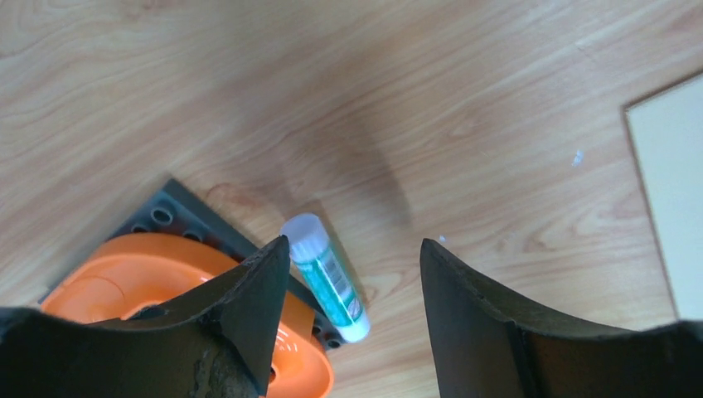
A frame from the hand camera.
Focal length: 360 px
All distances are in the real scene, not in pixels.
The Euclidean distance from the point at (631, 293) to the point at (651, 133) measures 9.5 cm.
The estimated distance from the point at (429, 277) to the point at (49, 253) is 20.2 cm.
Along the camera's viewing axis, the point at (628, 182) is 14.5 cm out.
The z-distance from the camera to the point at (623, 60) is 11.8 cm.
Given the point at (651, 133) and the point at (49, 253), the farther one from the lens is the point at (49, 253).
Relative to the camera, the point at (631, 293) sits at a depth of 18.3 cm.
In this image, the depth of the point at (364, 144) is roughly 14.2 cm.
